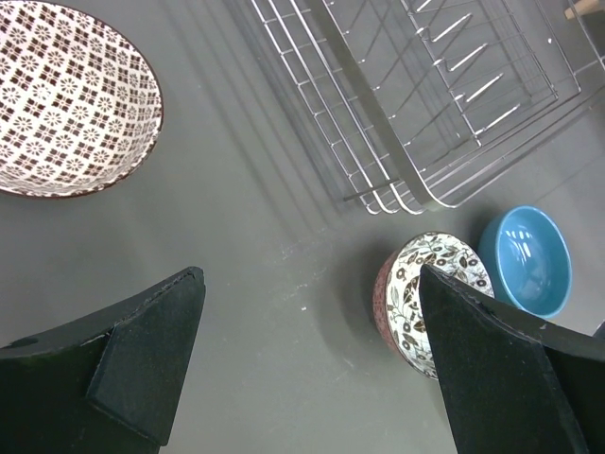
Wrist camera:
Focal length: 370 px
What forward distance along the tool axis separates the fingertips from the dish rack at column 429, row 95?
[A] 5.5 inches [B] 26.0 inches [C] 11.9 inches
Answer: C
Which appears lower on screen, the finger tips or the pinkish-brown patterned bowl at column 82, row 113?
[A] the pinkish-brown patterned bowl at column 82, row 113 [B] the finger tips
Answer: B
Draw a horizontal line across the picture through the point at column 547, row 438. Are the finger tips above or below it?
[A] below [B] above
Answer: B
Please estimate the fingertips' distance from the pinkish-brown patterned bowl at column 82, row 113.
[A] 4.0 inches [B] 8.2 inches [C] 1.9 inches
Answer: B
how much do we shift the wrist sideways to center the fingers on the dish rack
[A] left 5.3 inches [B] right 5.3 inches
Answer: B
